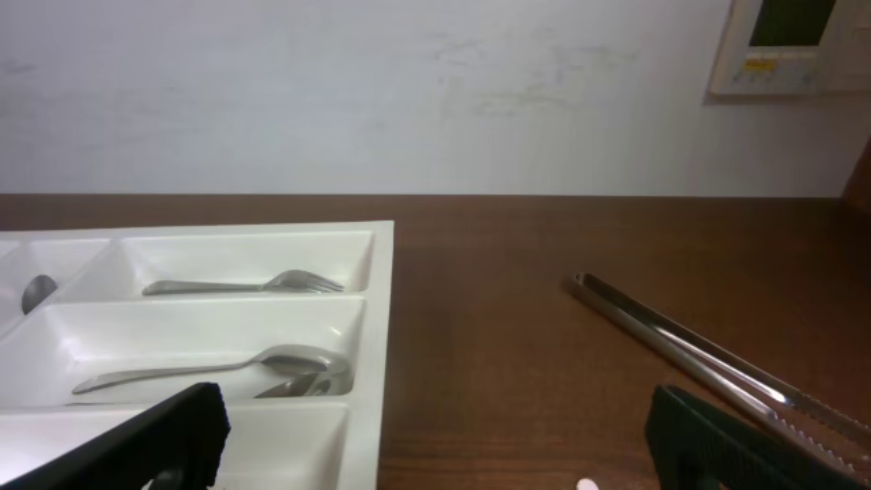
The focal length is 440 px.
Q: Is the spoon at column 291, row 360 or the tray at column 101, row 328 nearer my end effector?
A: The spoon.
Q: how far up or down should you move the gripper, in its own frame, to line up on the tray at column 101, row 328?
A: 12.7 cm down.
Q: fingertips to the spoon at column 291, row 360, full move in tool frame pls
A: 10.6 cm to the left, 14.5 cm down, 19.1 cm forward.
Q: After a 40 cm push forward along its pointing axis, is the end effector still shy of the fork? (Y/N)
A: N.
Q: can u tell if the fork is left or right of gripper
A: Left.
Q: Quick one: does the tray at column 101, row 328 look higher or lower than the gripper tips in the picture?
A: Higher.
